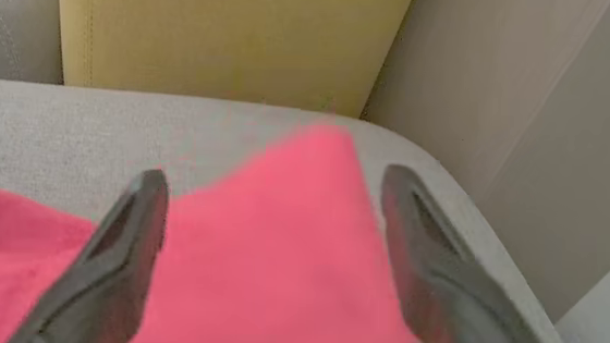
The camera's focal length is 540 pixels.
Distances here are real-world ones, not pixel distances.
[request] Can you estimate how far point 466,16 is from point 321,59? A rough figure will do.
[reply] 129 millimetres
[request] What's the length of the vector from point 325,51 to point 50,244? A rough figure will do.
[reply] 336 millimetres
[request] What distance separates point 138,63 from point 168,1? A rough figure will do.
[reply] 65 millimetres
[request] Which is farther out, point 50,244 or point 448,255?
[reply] point 50,244
